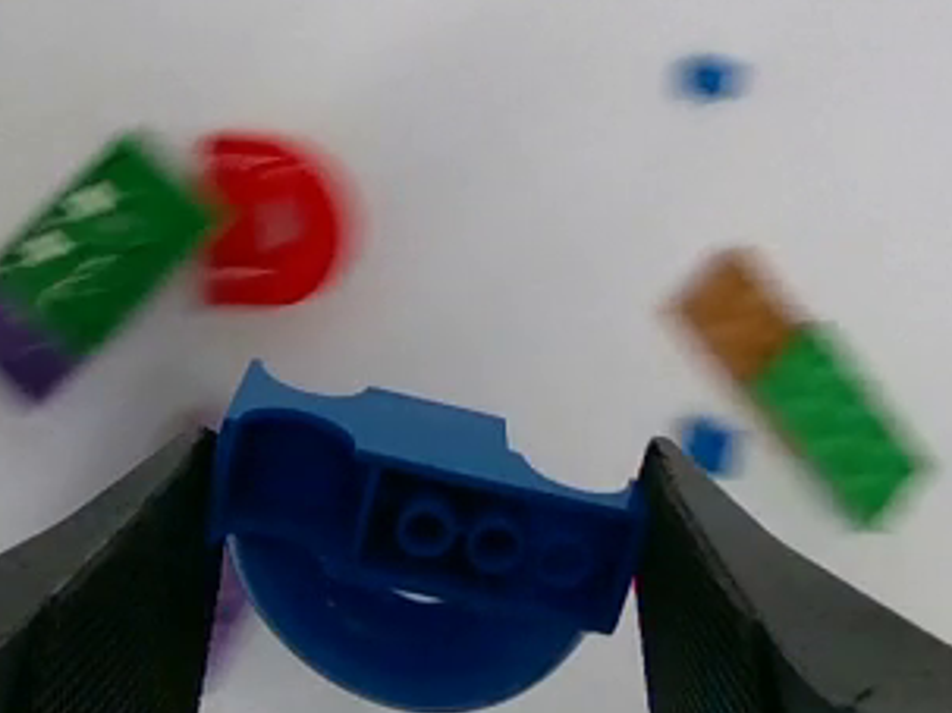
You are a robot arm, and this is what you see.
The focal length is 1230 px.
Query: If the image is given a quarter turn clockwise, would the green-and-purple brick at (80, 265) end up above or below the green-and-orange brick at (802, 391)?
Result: Above
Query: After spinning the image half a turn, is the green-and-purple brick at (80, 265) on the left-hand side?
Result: No
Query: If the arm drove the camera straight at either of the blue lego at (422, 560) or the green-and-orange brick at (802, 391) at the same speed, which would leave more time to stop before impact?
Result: The green-and-orange brick
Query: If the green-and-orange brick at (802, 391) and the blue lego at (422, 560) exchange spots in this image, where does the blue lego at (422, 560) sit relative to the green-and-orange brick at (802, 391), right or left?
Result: Right
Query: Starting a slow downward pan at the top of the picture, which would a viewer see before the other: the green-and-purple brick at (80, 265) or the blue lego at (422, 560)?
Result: The green-and-purple brick
